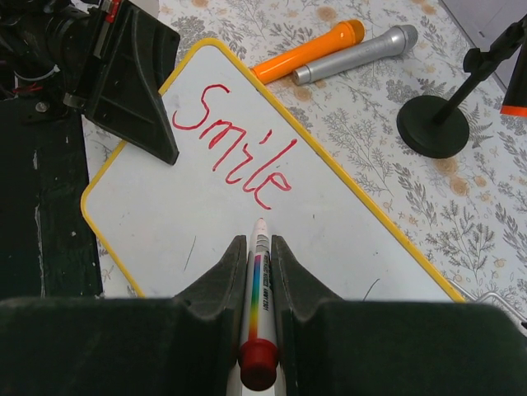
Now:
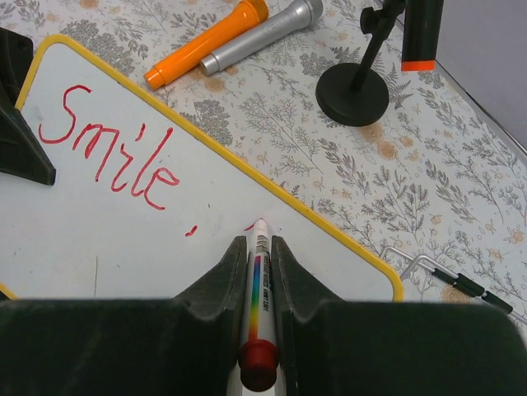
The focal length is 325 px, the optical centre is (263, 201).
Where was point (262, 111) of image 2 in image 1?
[343, 127]
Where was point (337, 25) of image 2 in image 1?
[426, 57]
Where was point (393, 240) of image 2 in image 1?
[452, 274]
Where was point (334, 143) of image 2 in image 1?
[408, 169]
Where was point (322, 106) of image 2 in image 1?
[401, 132]
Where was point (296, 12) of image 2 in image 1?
[392, 40]
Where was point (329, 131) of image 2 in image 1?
[405, 157]
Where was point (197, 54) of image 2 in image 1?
[291, 63]
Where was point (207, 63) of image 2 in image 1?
[300, 74]
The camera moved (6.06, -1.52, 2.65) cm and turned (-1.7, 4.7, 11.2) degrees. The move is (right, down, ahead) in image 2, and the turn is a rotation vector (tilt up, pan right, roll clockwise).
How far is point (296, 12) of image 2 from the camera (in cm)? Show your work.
Match in image 1: (392, 40)
Lens distortion: small
With the camera's turn undone = (392, 40) rotated by (1.7, -4.7, -11.2) degrees = (330, 13)
Shift in x = 330 - 296 = 34 px
Pixels from centre = 330 - 263 = 67 px
Depth = (focal length × move right - pixels from centre × move ahead) / shift = (325 × 6.06 - 67 × 2.65) / 34 = (1969.5 - 177.55) / 34 = 1791.95 / 34 = 52.7 cm
